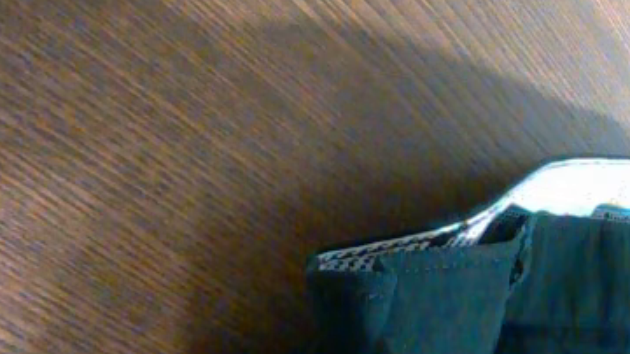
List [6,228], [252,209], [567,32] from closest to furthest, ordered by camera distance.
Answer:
[6,228] < [252,209] < [567,32]

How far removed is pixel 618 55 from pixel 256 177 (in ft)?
0.62

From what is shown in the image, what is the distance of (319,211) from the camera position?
15.6cm

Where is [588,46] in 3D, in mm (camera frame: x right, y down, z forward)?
(117, -56, 232)

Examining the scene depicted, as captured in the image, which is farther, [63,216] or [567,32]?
[567,32]

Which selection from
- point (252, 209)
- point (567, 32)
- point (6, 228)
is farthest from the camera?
point (567, 32)

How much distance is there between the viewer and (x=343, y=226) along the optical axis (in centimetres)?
16.0

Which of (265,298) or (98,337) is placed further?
(265,298)

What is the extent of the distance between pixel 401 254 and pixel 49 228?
8.7cm

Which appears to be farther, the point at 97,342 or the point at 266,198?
the point at 266,198

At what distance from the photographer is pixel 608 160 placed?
9.21 inches

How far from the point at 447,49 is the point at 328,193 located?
2.65 inches

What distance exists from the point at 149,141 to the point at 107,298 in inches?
1.40

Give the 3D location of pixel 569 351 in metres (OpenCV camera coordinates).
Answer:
(0.100, 0.068, 0.216)

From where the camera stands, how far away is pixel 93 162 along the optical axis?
0.13 meters

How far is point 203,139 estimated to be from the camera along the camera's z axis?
5.48 inches

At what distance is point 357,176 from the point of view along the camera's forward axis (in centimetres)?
16.4

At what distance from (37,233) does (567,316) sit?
18.9cm

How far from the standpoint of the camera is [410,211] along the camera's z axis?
174 millimetres

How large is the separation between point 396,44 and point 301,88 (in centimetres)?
3.8

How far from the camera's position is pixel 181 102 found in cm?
13.6

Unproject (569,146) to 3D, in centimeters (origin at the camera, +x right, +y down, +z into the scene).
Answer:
(10.3, -1.2, 22.1)

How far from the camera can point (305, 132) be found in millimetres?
155
